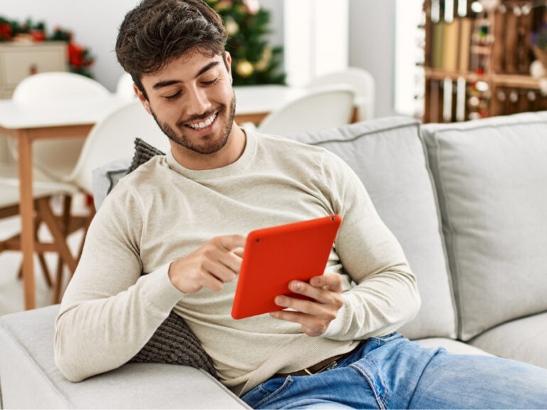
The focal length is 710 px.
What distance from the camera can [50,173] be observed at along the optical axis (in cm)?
320

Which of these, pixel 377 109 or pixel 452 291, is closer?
pixel 452 291

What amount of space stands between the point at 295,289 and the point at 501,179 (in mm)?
862

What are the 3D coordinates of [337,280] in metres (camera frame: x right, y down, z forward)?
(0.09, 0.11, 1.05)

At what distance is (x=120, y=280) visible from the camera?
117 cm

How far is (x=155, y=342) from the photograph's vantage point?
3.83ft

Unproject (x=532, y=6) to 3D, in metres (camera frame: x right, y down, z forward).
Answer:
(1.23, -0.95, 3.32)

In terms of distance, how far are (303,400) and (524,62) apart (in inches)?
111

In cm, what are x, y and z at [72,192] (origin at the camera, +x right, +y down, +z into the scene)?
(-79, -5, 282)

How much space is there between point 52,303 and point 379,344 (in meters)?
2.00

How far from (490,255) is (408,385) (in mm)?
562

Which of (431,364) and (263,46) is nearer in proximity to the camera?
(431,364)

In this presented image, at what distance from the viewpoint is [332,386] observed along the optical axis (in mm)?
1153

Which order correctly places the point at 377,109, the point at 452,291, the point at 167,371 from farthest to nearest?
the point at 377,109, the point at 452,291, the point at 167,371

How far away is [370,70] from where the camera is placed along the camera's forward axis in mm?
5171

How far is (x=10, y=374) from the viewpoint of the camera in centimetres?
128

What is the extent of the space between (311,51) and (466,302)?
4.47 metres

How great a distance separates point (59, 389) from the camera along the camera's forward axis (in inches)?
43.1

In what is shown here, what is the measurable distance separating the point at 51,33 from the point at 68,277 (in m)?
2.75

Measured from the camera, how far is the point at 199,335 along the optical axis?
4.03 ft

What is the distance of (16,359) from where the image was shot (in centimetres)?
124

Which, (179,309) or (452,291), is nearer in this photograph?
(179,309)

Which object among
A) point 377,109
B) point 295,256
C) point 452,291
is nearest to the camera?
point 295,256
